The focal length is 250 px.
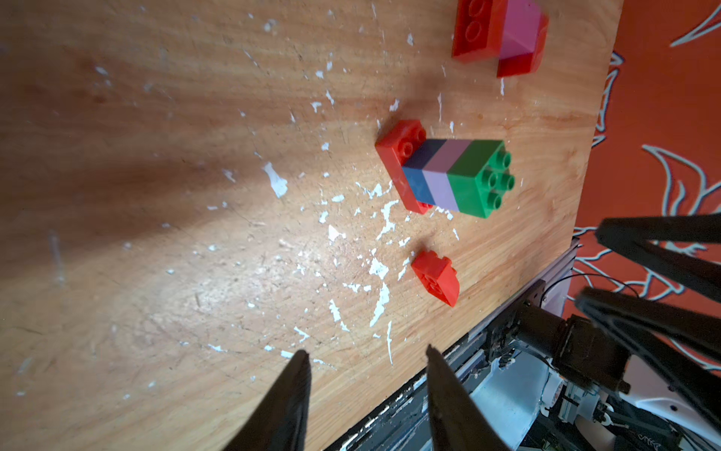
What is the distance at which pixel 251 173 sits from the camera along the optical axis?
13.9 cm

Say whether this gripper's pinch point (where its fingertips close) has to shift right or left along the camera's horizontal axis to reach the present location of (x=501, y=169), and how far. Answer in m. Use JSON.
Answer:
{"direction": "right", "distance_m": 0.081}

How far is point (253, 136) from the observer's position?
0.14 m

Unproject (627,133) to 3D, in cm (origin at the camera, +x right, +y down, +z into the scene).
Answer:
(54.2, -16.3, 51.8)

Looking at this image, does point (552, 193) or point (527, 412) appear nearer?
point (552, 193)

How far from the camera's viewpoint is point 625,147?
525 millimetres

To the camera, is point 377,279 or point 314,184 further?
point 377,279

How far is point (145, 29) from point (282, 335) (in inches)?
6.56

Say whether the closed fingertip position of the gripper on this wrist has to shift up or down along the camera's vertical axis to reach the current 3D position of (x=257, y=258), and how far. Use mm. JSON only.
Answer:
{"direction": "up", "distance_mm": 28}

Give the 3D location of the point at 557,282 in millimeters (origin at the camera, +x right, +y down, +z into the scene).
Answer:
(436, 135, 571)

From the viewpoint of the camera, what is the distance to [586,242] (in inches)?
24.03

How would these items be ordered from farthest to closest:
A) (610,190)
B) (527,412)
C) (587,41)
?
(527,412), (610,190), (587,41)

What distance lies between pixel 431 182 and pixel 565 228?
51.3 centimetres

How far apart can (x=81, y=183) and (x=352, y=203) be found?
0.442 feet

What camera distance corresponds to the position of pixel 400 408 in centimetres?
29.1

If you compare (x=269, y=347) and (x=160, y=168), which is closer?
(x=160, y=168)

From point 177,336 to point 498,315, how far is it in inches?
16.72

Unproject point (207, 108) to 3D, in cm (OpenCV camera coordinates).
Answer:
(-7.5, -4.9, 12.1)

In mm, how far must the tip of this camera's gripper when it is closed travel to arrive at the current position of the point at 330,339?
115

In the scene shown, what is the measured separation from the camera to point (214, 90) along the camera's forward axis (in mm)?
121

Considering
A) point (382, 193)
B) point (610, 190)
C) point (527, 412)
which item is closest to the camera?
point (382, 193)

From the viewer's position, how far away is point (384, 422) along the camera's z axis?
0.28 meters

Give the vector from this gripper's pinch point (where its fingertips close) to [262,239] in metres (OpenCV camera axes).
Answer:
(-0.061, -0.039, 0.055)

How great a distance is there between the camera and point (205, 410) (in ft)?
0.50

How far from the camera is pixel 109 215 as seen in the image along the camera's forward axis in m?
0.11

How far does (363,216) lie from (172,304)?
0.410 ft

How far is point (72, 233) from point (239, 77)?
9.5cm
